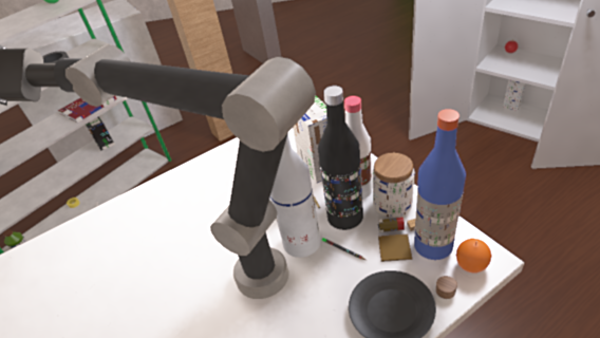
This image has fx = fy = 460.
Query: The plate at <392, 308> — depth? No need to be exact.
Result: Its depth is about 766 mm.
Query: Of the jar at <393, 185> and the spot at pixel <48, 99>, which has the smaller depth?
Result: The jar at <393, 185>, it seems.
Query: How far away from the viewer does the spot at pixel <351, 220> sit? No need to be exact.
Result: 901 mm from the camera.
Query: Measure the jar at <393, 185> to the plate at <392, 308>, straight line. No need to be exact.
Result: Roughly 232 mm in a straight line.
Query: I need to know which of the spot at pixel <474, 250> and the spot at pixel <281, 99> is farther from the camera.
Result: the spot at pixel <474, 250>
